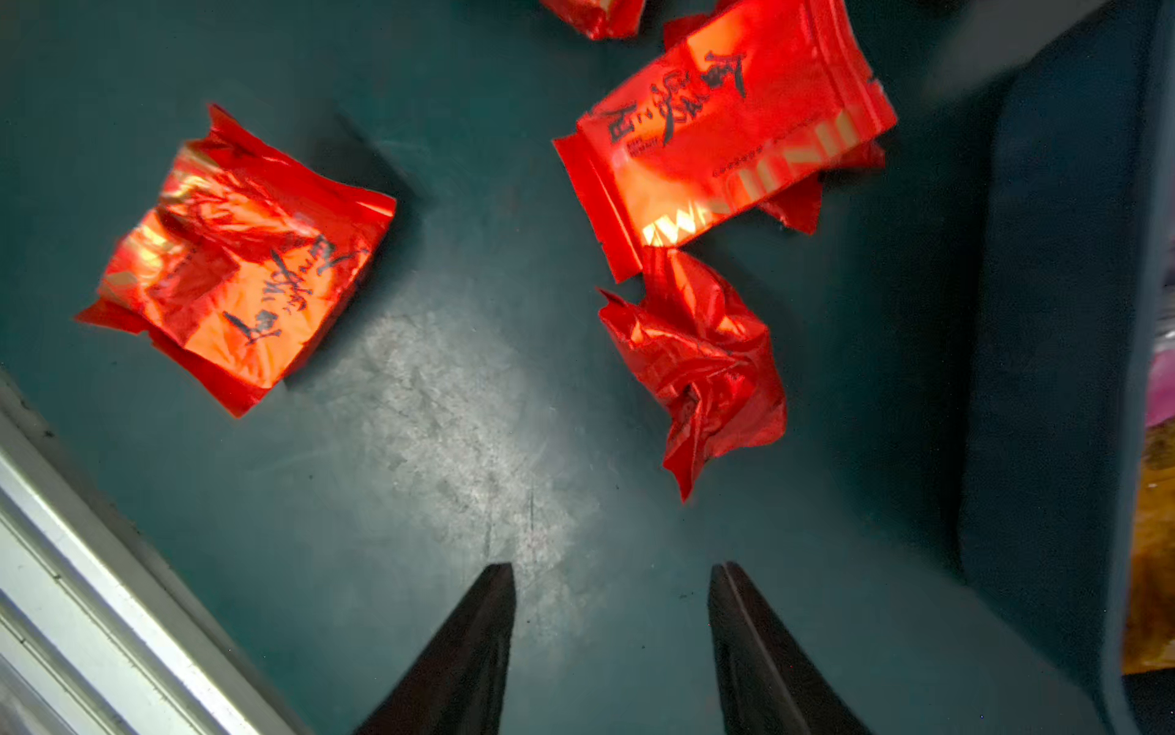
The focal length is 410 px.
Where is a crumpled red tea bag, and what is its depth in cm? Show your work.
Pixel: (700, 364)
Endpoints: (652, 250), (737, 448)
Size in pixels = sqrt((737 - 652)^2 + (448 - 250)^2) = 215 px
Physical size ≈ 7.6 cm
Depth = focal length * physical size / size in pixels = 410 * 7.6 / 215 = 14.5 cm
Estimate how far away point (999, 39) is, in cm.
17.5
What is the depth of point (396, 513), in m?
0.181
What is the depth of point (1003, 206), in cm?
16.2
